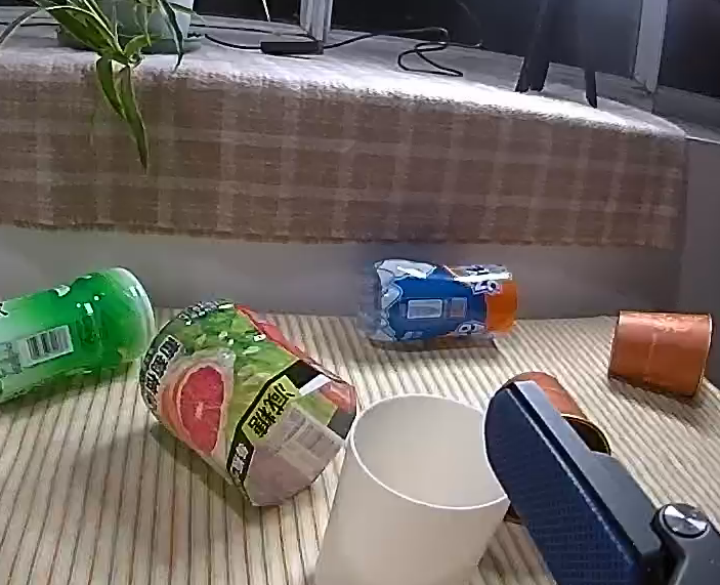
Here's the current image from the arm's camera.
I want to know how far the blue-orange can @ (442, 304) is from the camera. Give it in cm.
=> 50.4
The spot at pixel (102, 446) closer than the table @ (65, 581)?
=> nope
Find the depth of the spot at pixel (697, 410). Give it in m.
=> 0.490
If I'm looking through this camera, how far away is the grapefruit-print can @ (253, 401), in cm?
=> 30.2
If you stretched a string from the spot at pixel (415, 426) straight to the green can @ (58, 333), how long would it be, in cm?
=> 22.1
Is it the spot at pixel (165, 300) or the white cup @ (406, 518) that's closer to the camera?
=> white cup @ (406, 518)
